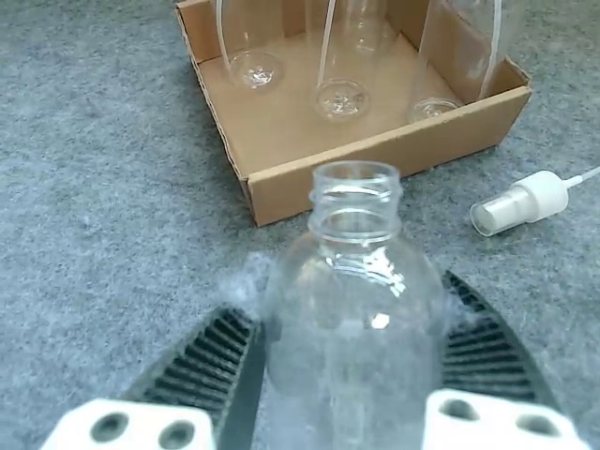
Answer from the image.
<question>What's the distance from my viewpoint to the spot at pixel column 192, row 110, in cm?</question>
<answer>About 27.3 centimetres.</answer>
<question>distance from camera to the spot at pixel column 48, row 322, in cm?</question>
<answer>Roughly 20.0 centimetres from the viewpoint.</answer>
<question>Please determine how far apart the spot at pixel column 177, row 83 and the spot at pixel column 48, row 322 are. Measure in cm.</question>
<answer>Around 16.9 centimetres, point to point.</answer>
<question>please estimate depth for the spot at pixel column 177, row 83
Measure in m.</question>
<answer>Depth: 0.287 metres.</answer>
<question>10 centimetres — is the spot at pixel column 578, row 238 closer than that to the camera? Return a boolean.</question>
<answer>False</answer>
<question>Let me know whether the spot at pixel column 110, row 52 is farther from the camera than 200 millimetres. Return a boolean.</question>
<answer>True</answer>
